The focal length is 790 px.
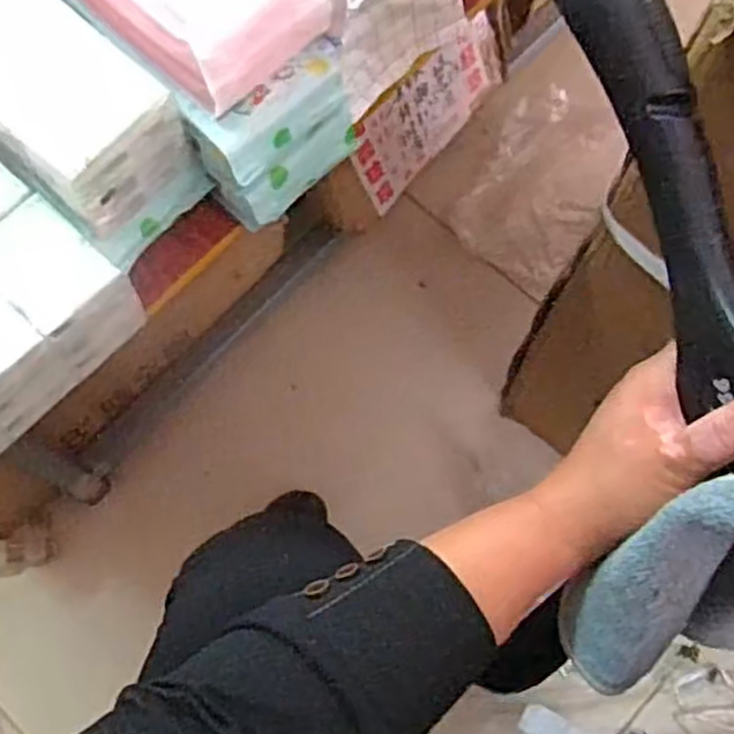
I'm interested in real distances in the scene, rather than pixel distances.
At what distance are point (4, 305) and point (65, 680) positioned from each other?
61.2cm

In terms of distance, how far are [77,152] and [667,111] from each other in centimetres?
28.8

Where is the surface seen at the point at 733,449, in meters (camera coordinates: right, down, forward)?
(0.159, 0.037, 0.342)

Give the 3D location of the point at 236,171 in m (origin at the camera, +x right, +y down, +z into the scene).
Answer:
(-0.074, -0.107, 0.458)

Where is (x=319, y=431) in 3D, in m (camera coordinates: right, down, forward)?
(-0.058, 0.082, 0.954)

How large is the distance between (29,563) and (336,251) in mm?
514

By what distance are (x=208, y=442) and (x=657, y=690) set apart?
59.9 cm

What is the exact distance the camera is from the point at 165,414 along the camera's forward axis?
0.947 meters

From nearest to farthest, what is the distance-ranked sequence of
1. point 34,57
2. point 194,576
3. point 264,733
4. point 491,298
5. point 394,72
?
point 264,733
point 34,57
point 394,72
point 194,576
point 491,298

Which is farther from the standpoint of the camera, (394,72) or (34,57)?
(394,72)

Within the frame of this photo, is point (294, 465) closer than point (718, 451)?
No

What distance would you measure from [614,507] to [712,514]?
0.051 meters

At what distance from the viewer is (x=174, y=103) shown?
441 millimetres

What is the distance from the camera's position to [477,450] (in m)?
0.939

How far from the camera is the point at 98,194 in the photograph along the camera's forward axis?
436 mm

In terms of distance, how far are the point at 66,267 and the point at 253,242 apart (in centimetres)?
44.5

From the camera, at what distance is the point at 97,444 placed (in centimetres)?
86.7

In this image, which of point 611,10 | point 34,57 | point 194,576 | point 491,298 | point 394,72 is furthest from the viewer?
point 491,298

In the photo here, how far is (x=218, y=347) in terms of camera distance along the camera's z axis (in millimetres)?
941

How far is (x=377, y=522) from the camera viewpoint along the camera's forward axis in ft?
2.991

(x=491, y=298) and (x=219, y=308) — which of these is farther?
(x=491, y=298)

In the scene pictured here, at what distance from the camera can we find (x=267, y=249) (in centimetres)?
89.2

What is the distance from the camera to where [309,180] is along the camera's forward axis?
0.514 metres
